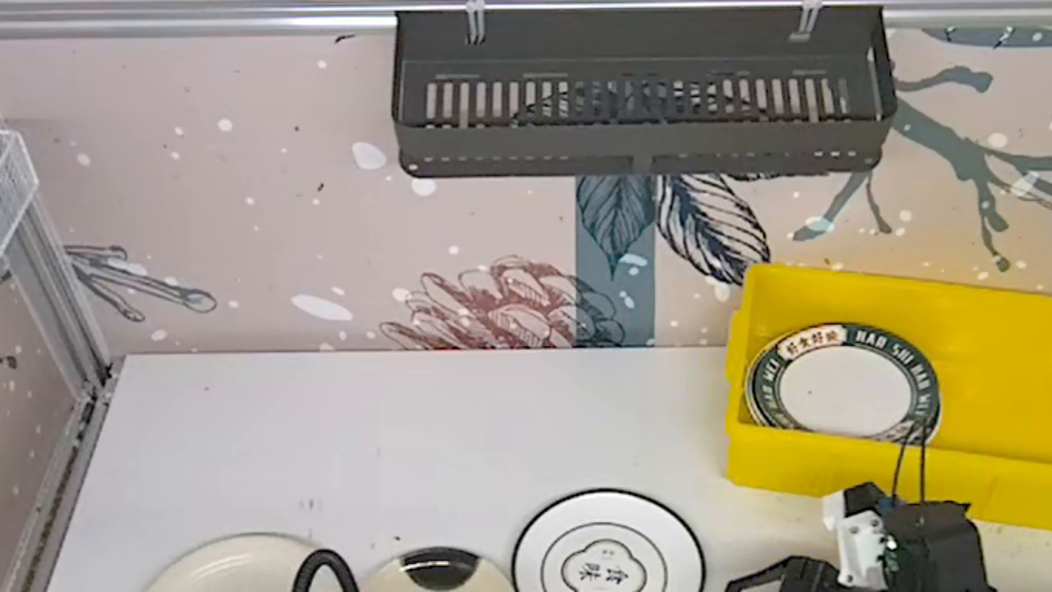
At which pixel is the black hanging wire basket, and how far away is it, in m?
(631, 102), 1.085 m
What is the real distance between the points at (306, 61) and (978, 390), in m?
0.774
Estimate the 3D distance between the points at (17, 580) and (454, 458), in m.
0.453
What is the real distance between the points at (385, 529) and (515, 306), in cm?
30.9
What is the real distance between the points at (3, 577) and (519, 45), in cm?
72.4
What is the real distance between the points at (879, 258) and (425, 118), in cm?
52.6
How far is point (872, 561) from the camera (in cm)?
88.2
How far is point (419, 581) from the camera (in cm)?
105.7
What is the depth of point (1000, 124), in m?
1.093
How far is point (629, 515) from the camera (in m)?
1.098
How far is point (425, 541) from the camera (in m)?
1.089
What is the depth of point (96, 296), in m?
1.236
